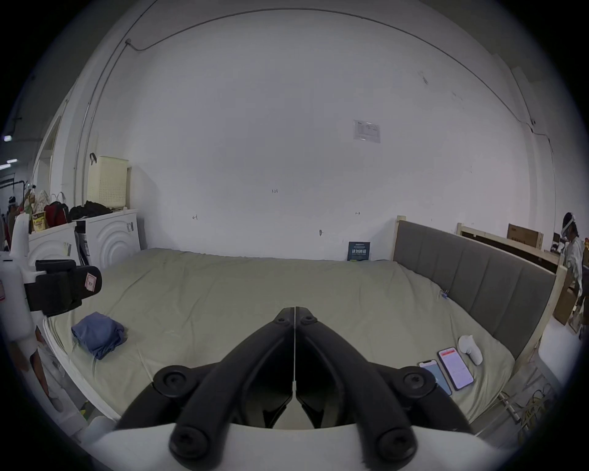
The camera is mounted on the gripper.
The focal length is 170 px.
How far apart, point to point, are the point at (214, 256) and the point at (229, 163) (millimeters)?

684 millimeters or so.

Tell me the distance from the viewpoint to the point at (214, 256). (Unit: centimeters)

Its depth is about 113 centimeters.

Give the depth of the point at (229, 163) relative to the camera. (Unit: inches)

46 inches or so.

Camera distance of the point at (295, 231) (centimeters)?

Close to 126 centimeters.

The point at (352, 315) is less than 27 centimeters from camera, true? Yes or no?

No.

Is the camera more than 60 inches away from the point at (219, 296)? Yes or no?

No.

